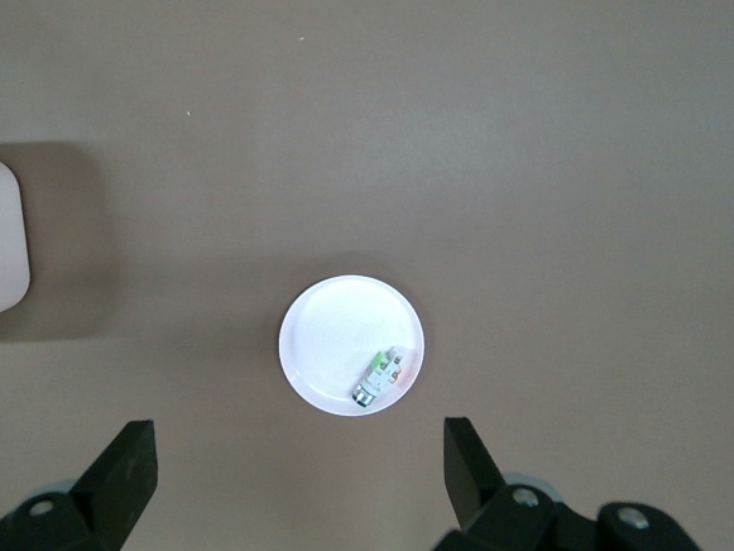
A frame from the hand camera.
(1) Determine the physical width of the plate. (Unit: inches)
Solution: 7.2 inches
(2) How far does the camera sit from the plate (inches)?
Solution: 24.5 inches
